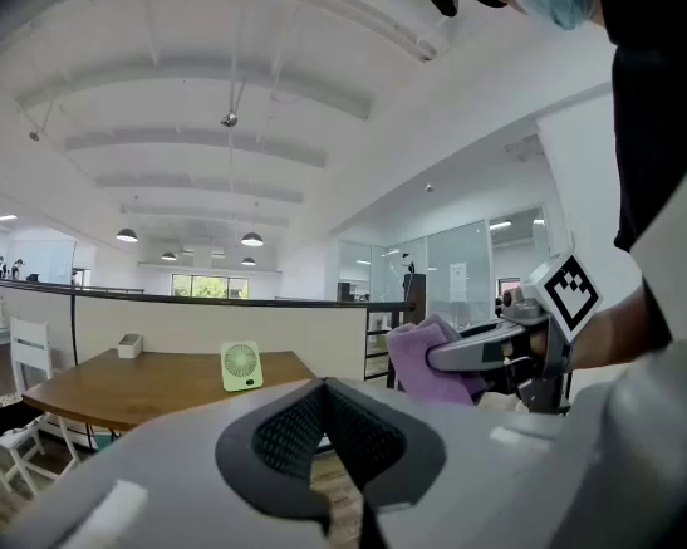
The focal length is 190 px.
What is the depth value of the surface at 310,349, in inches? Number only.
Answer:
42.5
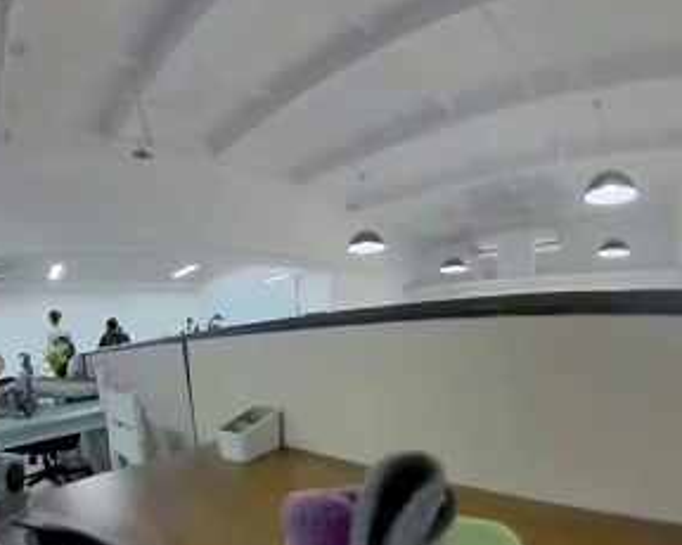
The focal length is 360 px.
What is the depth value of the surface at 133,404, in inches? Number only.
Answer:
37.5
